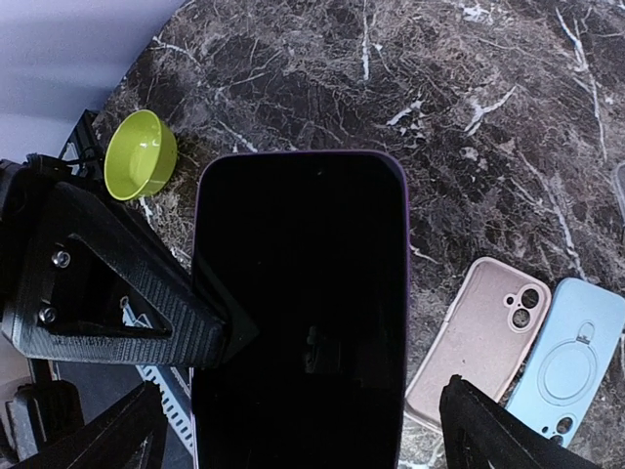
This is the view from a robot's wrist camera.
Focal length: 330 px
**camera to the spot at pixel (224,259) longer than camera to the spot at pixel (548,35)?**
no

**Tell me the distance from the viewpoint to the spot at pixel (446,195). Give it in mm. Just the number.**
264

**If you measured from the camera, would the spot at pixel (42,179) or the spot at pixel (485,269) be closer?**
spot at pixel (42,179)

**is the spot at pixel (42,392) closer than 70 millimetres to the camera**
no

**how far is it the spot at pixel (42,179) to the spot at pixel (224,259)
Give it in mm. Just the number.**
71

